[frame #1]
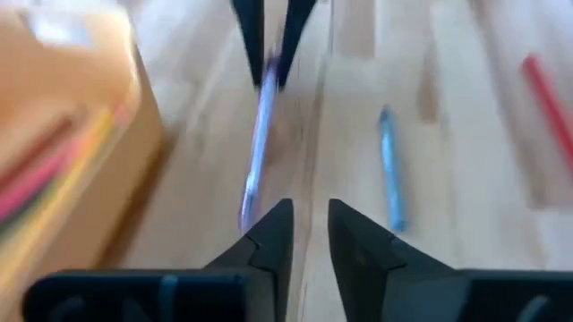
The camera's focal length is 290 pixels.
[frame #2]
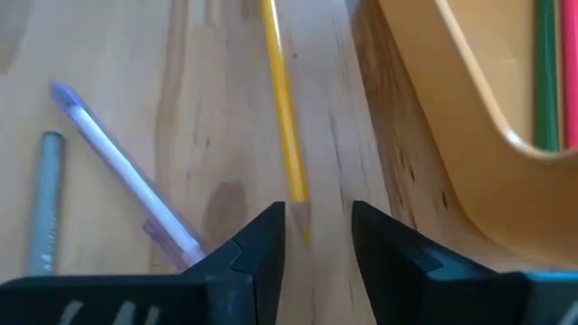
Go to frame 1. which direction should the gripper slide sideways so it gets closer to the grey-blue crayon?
Right.
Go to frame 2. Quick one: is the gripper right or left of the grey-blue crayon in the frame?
Right.
